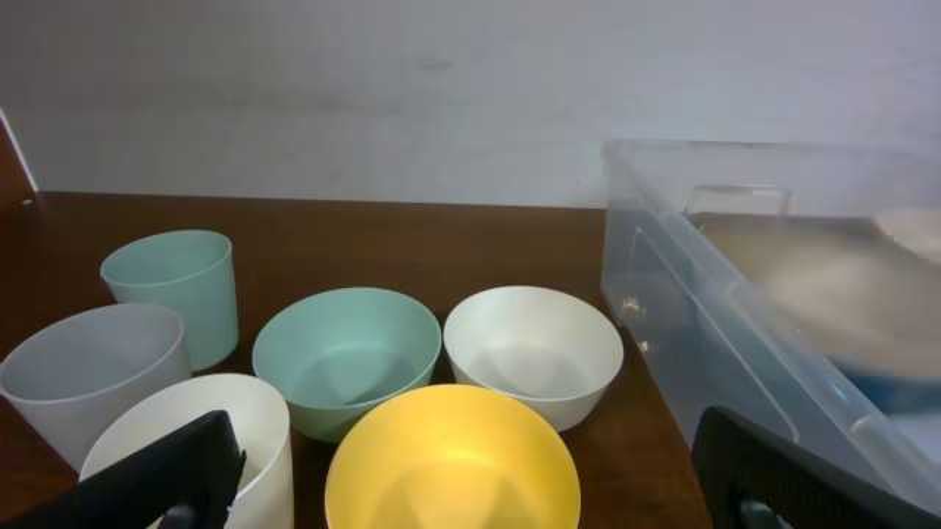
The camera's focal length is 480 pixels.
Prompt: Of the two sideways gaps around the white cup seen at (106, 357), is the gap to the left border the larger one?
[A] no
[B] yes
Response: A

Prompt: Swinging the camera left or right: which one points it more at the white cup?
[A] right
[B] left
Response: B

